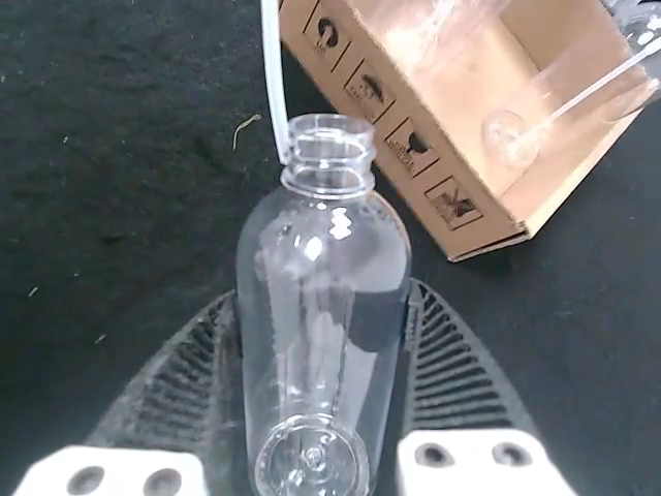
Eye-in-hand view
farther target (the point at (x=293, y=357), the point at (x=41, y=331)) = the point at (x=41, y=331)
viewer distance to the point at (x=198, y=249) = 19.1 centimetres
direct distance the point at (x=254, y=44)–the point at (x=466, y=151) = 12.6 centimetres
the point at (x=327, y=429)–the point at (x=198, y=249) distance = 8.9 centimetres
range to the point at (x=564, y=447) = 23.2 centimetres
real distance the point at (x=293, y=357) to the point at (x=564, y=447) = 17.3 centimetres
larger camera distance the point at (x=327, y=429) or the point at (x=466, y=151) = the point at (x=466, y=151)
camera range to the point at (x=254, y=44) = 22.7 centimetres
